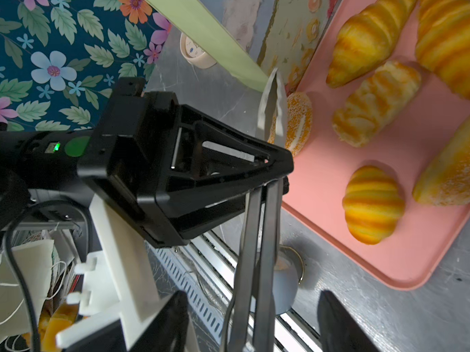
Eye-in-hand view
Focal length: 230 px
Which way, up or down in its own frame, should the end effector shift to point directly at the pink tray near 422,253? For pointing at the pink tray near 422,253, the required vertical shift in the end effector's frame is down.
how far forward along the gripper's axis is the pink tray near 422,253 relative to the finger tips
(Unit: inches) Estimated 5.5 inches.
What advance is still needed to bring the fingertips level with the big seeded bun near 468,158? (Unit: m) Around 0.138 metres forward.
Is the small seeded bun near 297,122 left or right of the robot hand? I'd say right.
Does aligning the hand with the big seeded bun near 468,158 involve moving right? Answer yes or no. yes
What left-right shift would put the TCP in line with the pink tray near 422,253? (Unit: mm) Close to 208 millimetres to the right.
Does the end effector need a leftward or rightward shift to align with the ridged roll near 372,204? Right.
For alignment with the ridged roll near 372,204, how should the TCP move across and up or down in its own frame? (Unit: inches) Move 5.7 inches to the right and 2.6 inches down.
